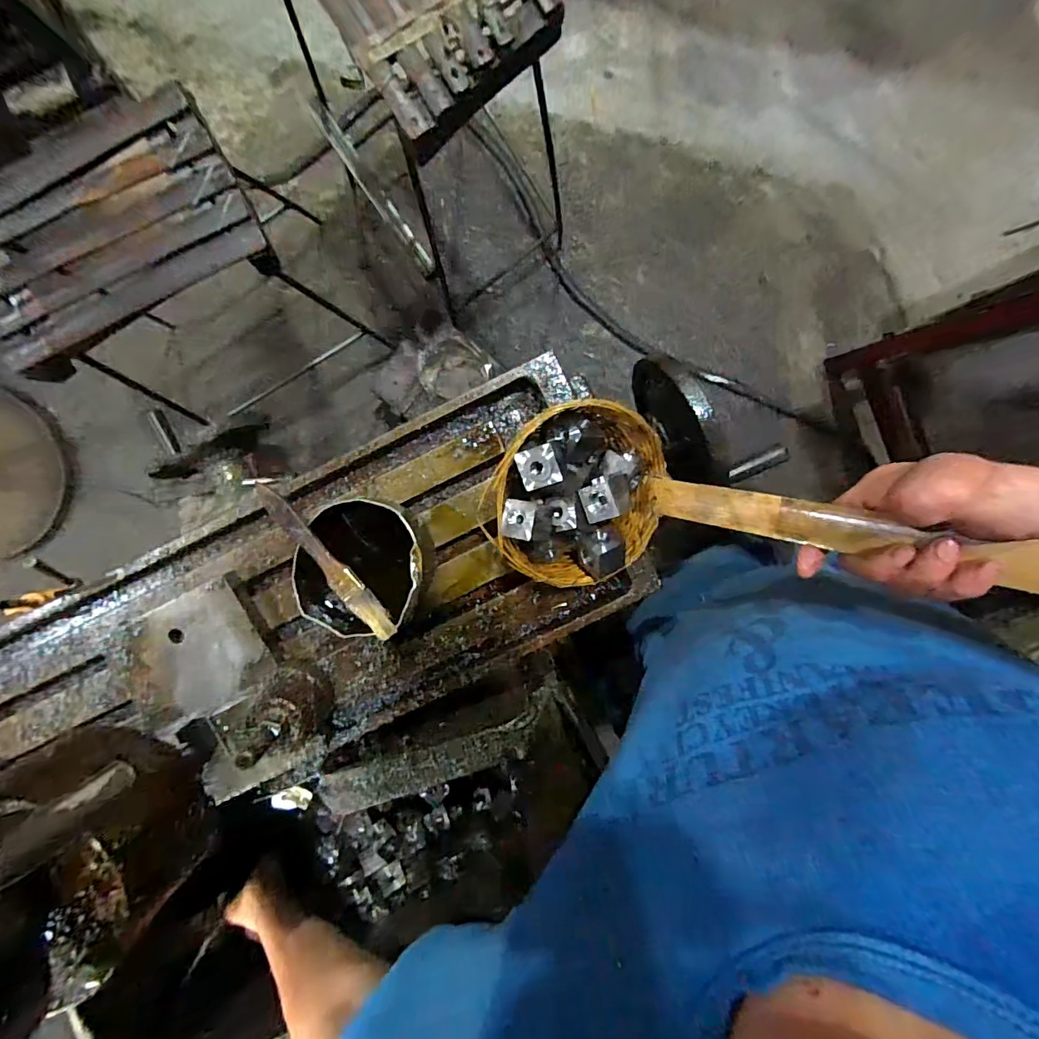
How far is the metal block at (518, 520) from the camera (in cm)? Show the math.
Opposite edges: (523, 500), (515, 540)
Real size across the view ≈ 3.0 cm
Size in pixels = sqrt((523 - 515)^2 + (540 - 500)^2) = 41 px
Focal length ≈ 480 px
Depth = focal length * real size / size in pixels = 480 * 3.0 / 41 = 35.1 cm
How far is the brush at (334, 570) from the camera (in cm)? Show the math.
Opposite edges: (254, 486), (394, 635)
Real size across the view ≈ 16.0 cm
Size in pixels = sqrt((394 - 254)^2 + (635 - 486)^2) = 204 px
Depth = focal length * real size / size in pixels = 480 * 16.0 / 204 = 37.6 cm
